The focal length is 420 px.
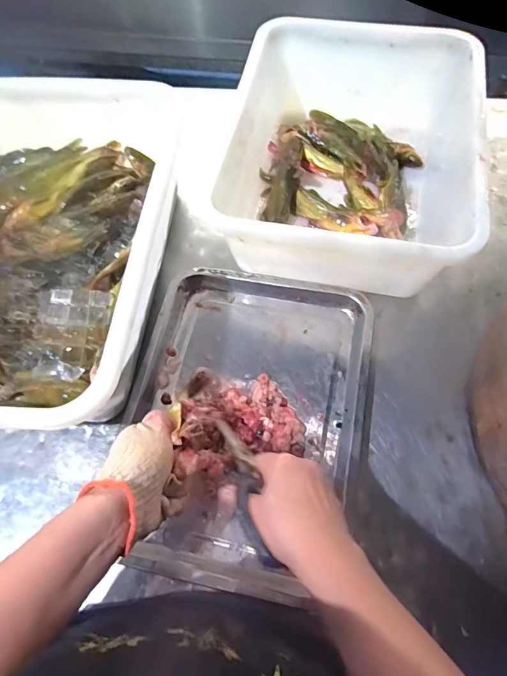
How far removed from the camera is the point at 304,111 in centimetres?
67.5

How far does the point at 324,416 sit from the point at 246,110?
386 millimetres

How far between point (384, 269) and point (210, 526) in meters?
0.331

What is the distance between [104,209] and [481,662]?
0.643 m

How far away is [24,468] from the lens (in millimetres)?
472

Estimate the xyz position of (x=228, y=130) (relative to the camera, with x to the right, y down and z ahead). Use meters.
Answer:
(-0.030, -0.244, 0.500)

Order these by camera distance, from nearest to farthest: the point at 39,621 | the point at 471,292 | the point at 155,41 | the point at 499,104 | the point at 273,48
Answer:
the point at 39,621
the point at 471,292
the point at 273,48
the point at 499,104
the point at 155,41

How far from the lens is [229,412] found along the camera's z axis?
488mm

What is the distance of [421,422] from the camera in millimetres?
471

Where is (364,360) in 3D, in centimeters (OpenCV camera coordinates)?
(12.8, 2.6, 48.7)

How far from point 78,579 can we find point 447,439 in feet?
1.237

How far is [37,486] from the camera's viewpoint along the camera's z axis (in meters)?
0.467

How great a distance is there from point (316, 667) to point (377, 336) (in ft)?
1.140

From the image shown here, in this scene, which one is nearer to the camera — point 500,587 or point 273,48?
point 500,587

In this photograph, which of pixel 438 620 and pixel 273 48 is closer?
pixel 438 620

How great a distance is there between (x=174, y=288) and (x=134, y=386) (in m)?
0.135

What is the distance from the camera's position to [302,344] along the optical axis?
52.2cm

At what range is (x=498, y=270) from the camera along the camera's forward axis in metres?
0.552

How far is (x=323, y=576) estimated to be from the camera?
0.299 metres

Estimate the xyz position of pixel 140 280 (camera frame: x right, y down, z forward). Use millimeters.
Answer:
(-108, -56, 409)

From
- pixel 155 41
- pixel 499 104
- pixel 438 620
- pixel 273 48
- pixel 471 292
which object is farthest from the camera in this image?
pixel 155 41

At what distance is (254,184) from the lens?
589mm

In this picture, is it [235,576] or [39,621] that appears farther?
[235,576]
